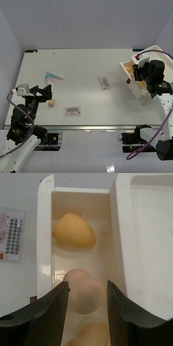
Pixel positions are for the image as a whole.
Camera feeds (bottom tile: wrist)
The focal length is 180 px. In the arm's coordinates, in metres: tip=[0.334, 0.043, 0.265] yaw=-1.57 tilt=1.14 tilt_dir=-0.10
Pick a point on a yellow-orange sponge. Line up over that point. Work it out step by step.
Yellow-orange sponge: pixel (74, 231)
Where the gripper would land: (66, 299)
Error right in the image ~ -0.008 m (measured parallel to the ground, though from here the point appears right of the landing spot)
Error up in the image ~ 0.069 m
Image right, in the arm's axes = (cos(yaw), sin(yaw)) = (cos(-1.57), sin(-1.57)) = (0.001, -1.000)
Image up, in the arm's axes = (-sin(yaw), cos(yaw)) = (1.000, 0.001)
Move = error right * image right + error up * image up = -0.008 * (0.001, -1.000) + 0.069 * (1.000, 0.001) = (0.069, 0.008) m
Target = tip + move = (0.334, 0.043) + (0.069, 0.008) = (0.403, 0.051) m
Length of the move = sqrt(0.069**2 + 0.008**2) = 0.069 m
Lined up before moving (within 0.02 m)? 0.069 >= 0.02, so no
